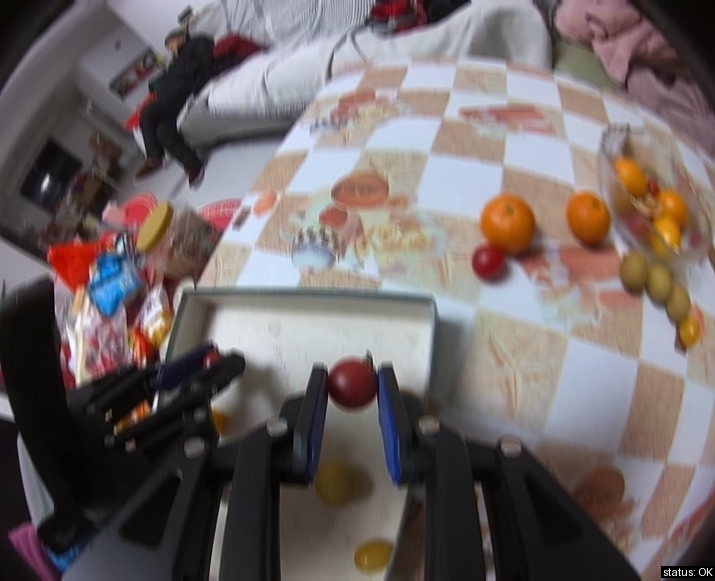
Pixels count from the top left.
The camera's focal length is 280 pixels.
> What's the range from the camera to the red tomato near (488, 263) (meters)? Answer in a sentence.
Looking through the camera, the red tomato near (488, 263) is about 0.149 m away.
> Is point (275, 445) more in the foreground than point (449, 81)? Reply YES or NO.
YES
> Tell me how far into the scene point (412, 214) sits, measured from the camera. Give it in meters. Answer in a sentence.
The range from the camera to point (412, 214) is 0.198 m.
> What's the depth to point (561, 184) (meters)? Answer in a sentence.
The camera depth at point (561, 184) is 0.158 m.
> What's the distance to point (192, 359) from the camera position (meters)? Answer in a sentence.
Point (192, 359) has a depth from the camera of 0.168 m.
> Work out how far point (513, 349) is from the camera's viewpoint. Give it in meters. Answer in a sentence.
Along the camera's viewing axis, point (513, 349) is 0.143 m out.
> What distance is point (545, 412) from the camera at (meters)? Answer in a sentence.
From the lens, point (545, 412) is about 0.123 m away.
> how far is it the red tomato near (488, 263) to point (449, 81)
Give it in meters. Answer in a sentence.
Taking depth into account, the red tomato near (488, 263) and point (449, 81) are 0.262 m apart.
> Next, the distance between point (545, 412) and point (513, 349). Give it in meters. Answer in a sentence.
From point (545, 412) to point (513, 349) it is 0.045 m.
